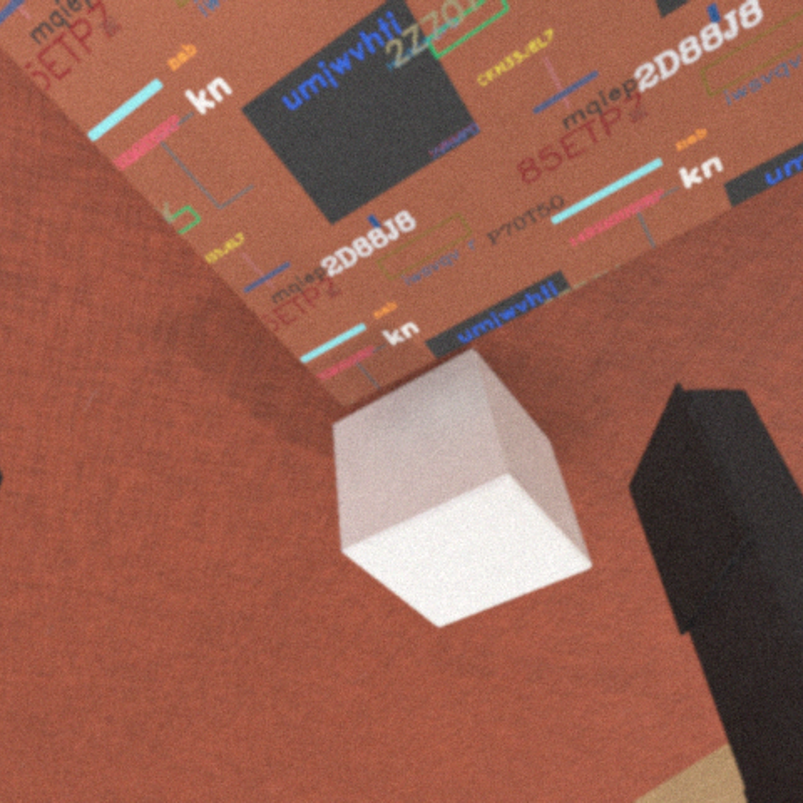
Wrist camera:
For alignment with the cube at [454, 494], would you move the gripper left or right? right
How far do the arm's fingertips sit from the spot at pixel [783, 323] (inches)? 7.9 inches
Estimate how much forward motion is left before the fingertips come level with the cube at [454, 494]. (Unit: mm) 56 millimeters
